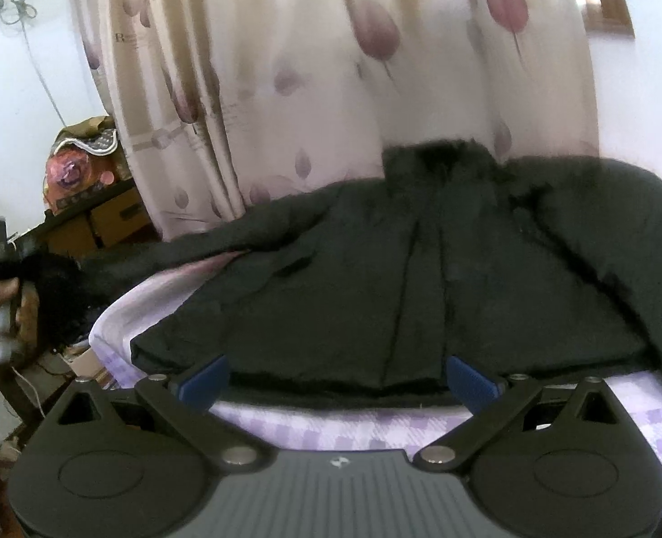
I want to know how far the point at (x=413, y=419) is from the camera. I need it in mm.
Roughly 205 mm from the viewpoint.
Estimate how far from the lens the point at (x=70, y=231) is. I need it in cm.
Around 83.2 cm.
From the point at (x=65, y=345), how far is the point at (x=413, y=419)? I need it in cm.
It's about 123.4 cm.
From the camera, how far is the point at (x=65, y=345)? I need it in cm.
Close to 90.6 cm.
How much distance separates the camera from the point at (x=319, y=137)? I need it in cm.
I'd estimate 80.3 cm.
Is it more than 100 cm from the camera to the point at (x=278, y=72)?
no
